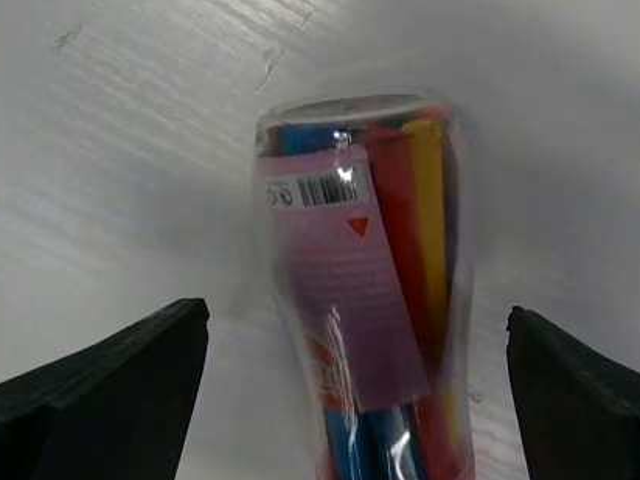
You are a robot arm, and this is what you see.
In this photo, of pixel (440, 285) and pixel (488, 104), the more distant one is pixel (488, 104).
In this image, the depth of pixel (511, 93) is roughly fifteen centimetres.
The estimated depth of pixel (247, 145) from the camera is sixteen centimetres.
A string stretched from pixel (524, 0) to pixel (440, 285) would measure eight centimetres.
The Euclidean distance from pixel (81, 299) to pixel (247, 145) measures six centimetres.
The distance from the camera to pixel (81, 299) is seventeen centimetres.
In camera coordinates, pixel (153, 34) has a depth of fifteen centimetres.
